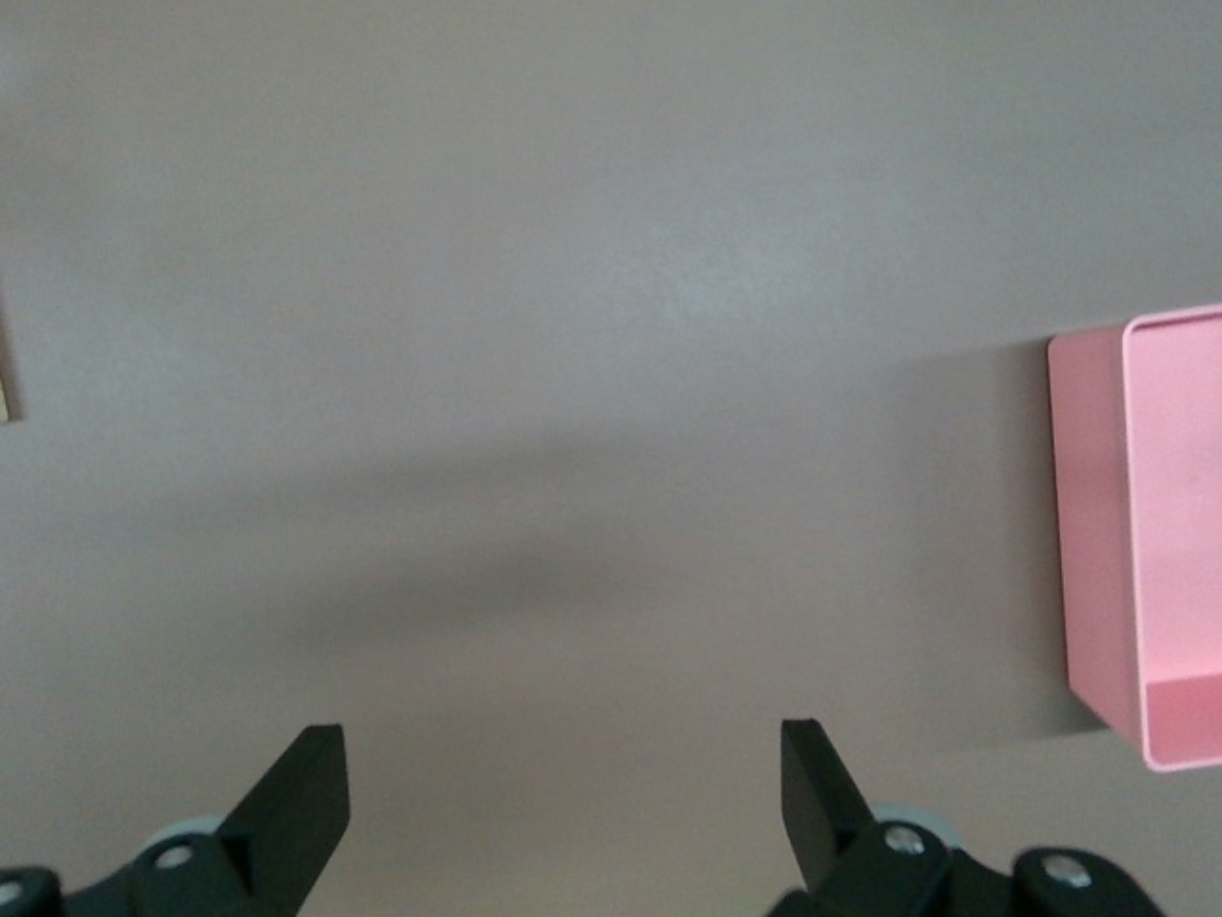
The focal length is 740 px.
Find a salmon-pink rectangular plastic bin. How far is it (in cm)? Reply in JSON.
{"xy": [1135, 625], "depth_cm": 50.8}
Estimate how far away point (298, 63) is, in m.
0.538
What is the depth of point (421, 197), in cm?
55.3
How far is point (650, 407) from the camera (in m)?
0.578
